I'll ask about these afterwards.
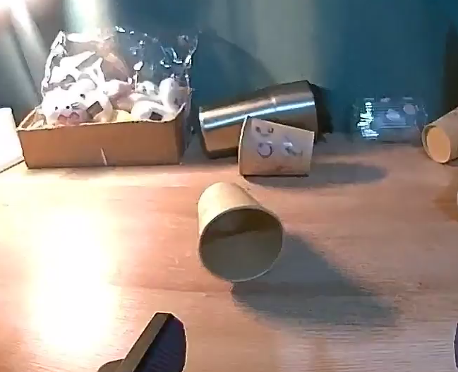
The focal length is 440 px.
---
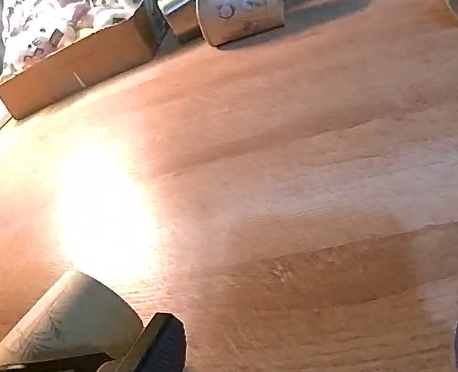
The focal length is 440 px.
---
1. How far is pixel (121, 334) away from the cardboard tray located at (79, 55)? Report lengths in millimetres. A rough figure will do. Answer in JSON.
{"result_mm": 434}
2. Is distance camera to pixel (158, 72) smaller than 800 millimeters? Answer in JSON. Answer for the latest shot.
{"result": true}
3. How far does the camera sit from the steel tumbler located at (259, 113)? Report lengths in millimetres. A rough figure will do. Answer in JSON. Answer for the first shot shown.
{"result_mm": 554}
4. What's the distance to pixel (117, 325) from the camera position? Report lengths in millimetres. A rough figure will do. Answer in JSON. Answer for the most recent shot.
{"result_mm": 194}
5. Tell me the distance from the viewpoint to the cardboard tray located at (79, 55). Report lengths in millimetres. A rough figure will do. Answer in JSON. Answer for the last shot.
{"result_mm": 527}
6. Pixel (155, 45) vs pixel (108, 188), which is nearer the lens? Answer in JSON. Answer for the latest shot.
{"result": "pixel (108, 188)"}
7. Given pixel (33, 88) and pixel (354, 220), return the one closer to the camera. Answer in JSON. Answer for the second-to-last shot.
{"result": "pixel (354, 220)"}
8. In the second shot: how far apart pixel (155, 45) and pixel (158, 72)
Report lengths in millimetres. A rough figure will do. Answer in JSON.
{"result_mm": 76}
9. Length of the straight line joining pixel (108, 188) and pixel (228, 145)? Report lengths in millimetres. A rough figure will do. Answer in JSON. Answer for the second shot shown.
{"result_mm": 108}
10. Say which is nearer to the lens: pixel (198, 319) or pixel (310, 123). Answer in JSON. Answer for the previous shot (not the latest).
{"result": "pixel (198, 319)"}
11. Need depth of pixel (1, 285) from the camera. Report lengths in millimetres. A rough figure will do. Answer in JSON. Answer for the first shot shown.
{"result_mm": 393}
